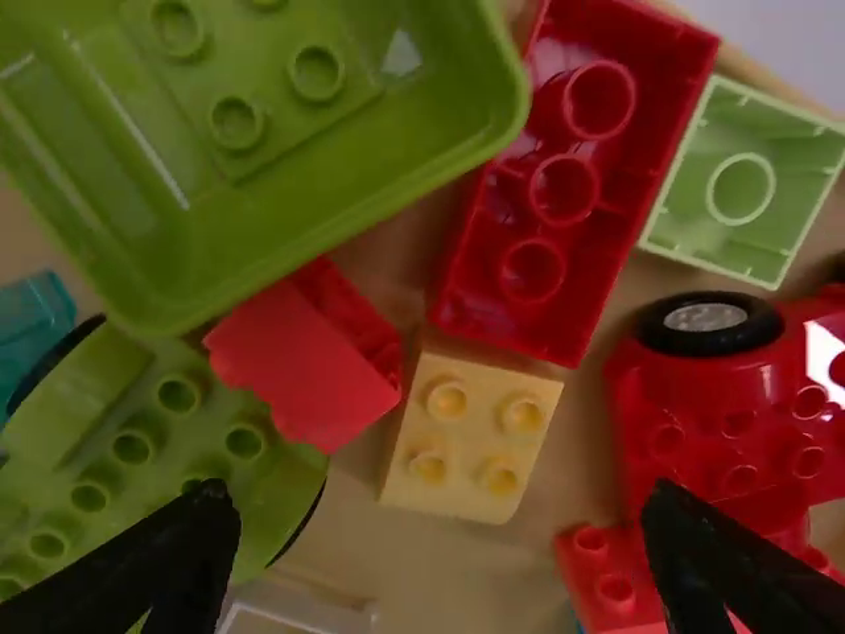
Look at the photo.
Q: The arm sets a ruler down so it separates the light green block at column 740, row 185 from the yellow two-by-two block at column 470, row 439. Which side of the ruler is the light green block at column 740, row 185 on in the image, right or left?
A) right B) left
A: A
Q: Which side of the light green block at column 740, row 185 would you tap to send it toward the middle of the picture, left or right?
A) left B) right
A: B
